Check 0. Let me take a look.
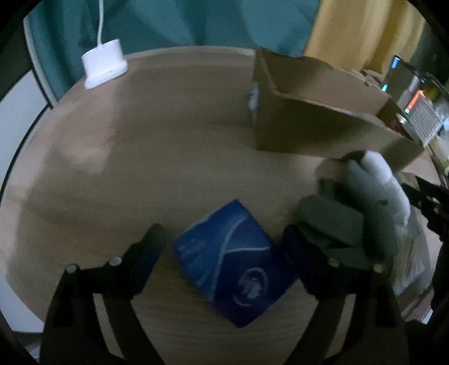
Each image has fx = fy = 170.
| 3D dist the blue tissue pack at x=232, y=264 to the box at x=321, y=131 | 12.7 centimetres |
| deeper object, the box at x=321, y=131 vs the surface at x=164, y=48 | the surface at x=164, y=48 |
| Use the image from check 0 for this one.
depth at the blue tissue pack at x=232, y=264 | 9.3 centimetres |
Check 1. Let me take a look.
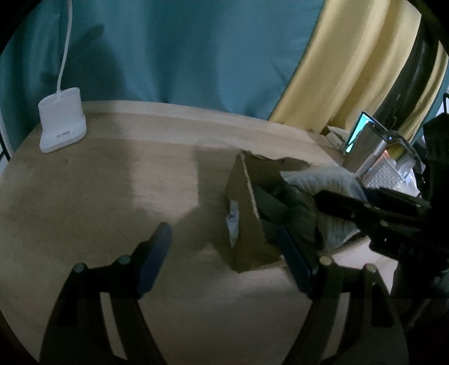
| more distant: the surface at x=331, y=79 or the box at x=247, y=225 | the surface at x=331, y=79 |
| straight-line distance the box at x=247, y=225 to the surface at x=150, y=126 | 25.9 centimetres |
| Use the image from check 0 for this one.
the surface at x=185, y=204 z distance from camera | 13.3 centimetres |
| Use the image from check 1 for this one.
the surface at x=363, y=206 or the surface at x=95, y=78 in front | the surface at x=363, y=206 |
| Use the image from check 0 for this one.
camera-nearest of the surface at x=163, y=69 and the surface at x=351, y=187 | the surface at x=351, y=187 |
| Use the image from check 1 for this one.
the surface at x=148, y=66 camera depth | 28.6 centimetres |
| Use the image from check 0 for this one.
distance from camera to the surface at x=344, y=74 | 16.6 centimetres |
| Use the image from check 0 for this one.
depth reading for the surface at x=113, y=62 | 24.1 centimetres |
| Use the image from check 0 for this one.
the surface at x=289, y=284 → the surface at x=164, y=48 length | 53.5 centimetres |
